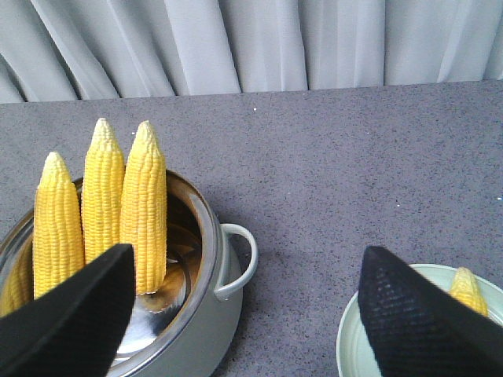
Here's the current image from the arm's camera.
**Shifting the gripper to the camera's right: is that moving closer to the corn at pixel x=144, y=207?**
no

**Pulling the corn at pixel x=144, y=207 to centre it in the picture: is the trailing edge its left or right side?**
left

